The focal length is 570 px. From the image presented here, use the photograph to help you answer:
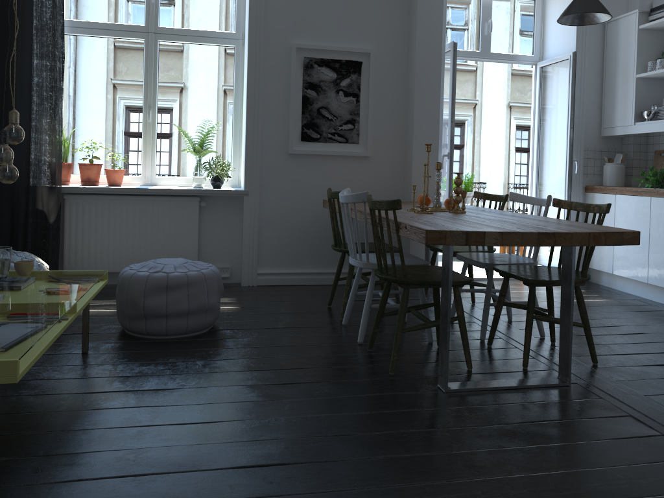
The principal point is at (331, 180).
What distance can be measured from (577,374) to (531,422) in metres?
0.67

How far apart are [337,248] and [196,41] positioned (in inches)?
93.4

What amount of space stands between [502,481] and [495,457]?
0.50 ft

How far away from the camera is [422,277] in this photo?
9.05 ft

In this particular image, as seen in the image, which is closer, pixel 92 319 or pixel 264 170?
pixel 92 319

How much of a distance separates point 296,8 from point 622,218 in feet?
10.5

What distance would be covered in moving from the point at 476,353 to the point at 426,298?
4.16ft

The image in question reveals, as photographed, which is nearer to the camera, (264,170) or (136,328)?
(136,328)

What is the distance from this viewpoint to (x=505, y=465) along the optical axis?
6.13 ft

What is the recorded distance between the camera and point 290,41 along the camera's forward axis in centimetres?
462

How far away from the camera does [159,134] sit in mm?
4900

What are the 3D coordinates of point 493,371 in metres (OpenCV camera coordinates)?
(0.78, 0.92, 2.76)

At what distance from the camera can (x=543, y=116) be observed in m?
16.8

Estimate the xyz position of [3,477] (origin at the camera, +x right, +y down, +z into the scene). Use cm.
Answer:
(-98, 89, 171)

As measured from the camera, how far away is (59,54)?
13.6 ft

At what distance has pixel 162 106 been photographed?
490cm

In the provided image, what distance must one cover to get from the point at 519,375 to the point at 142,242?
2.97m

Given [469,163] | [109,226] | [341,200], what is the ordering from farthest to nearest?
[469,163]
[109,226]
[341,200]

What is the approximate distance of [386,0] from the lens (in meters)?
4.78

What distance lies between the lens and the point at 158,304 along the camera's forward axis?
3.08 m

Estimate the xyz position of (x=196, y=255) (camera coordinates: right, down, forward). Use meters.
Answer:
(-1.07, 0.59, 4.53)

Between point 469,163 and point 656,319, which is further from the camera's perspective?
point 469,163

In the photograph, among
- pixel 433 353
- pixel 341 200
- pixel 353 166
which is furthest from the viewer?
pixel 353 166
